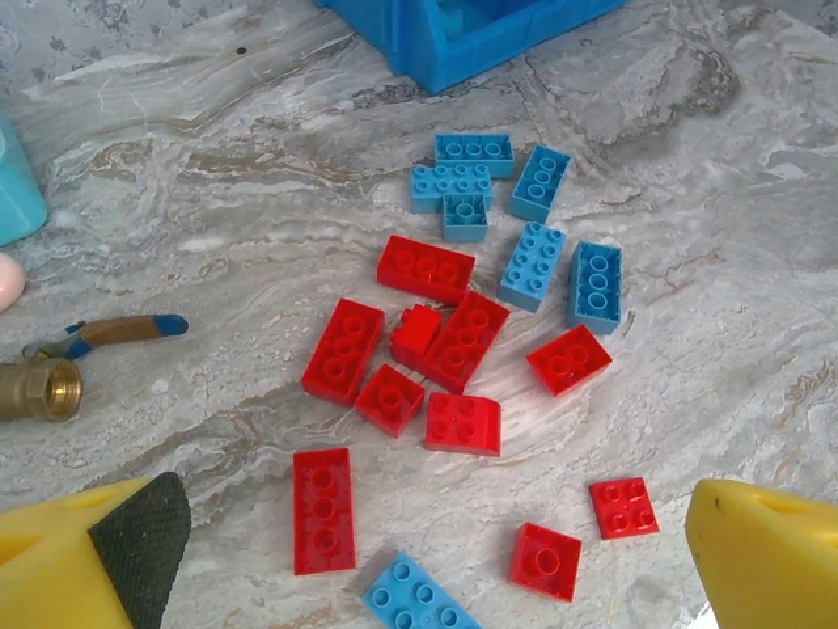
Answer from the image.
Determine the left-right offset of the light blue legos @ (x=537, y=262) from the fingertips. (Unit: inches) Right 3.0 in
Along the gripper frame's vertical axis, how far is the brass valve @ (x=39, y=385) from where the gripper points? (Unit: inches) Down 3.6 in
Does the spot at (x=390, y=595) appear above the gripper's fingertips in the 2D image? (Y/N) N
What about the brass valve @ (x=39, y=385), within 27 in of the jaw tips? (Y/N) Y
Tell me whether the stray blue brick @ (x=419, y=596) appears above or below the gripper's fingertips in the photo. Below
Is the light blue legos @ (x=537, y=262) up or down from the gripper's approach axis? Down
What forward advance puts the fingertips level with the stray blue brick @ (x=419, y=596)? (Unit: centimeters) 10.9 cm
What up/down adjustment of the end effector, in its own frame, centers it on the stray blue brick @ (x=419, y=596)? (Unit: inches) Down 6.9 in
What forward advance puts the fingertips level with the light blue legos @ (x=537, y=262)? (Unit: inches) 11.1 in
